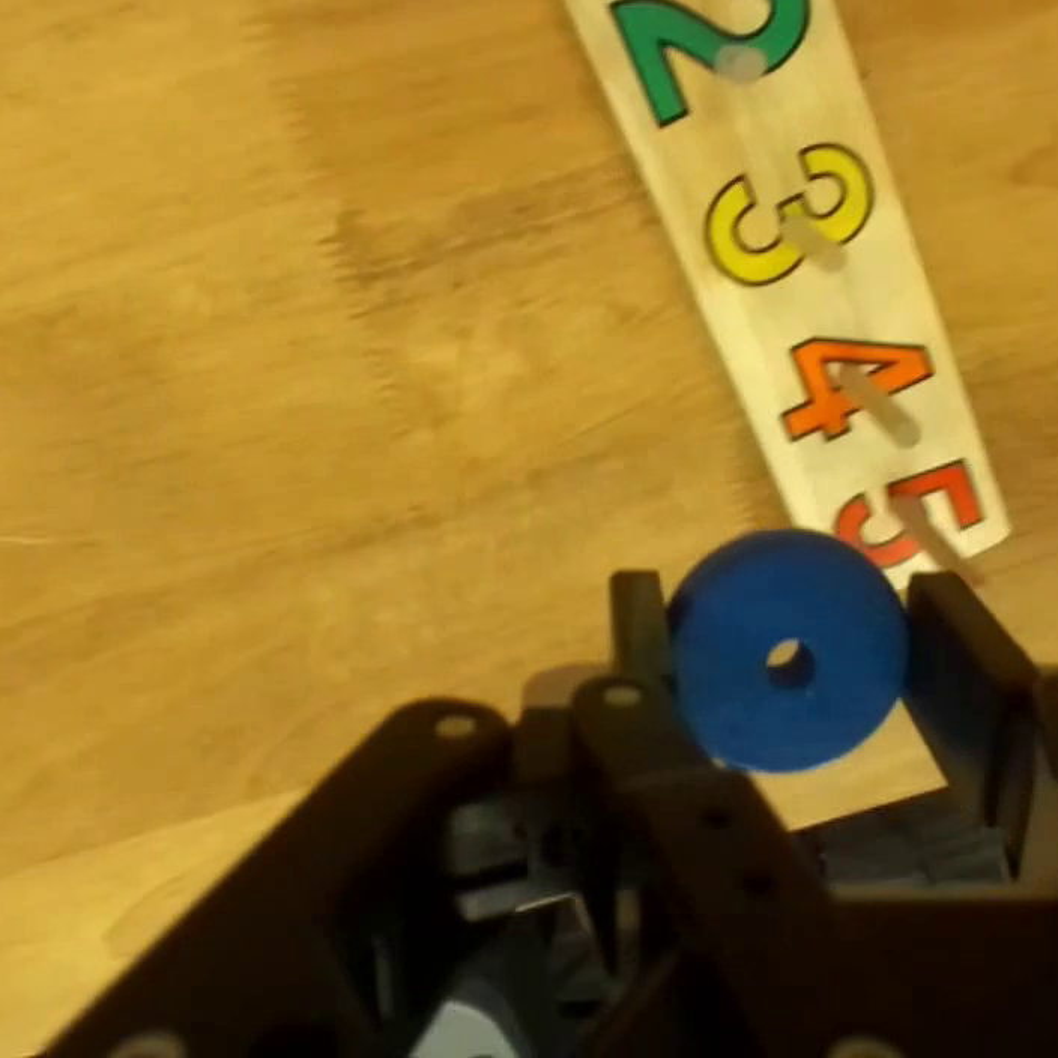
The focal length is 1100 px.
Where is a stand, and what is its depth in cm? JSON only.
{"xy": [698, 208], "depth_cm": 26.1}
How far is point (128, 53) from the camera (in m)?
0.239
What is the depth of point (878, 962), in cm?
7.8
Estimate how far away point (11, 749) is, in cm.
30.9
